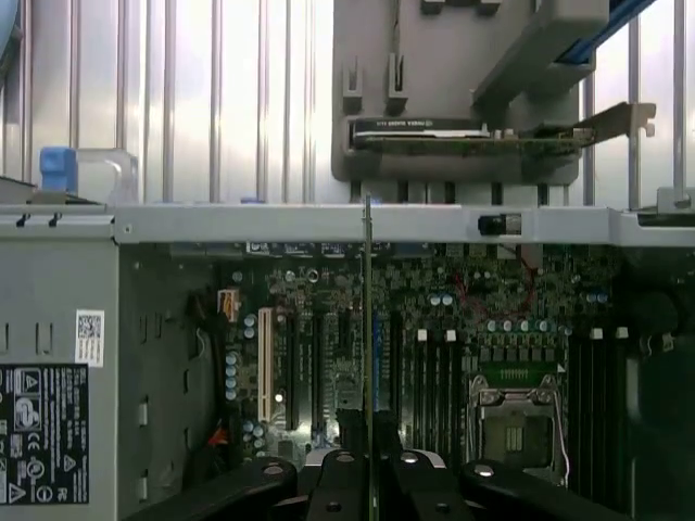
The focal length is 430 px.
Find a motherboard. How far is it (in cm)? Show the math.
Location: (476, 322)
Endpoints: (225, 356), (572, 365)
Span in pixels = √((572 - 225)² + (365 - 356)²) = 347 px
Actual span ≈ 27.6 cm
Distance = focal length × actual span / span in pixels = 430 × 27.6 / 347 = 34.2 cm
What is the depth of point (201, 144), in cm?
35.7
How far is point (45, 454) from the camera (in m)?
0.192
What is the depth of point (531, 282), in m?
0.342
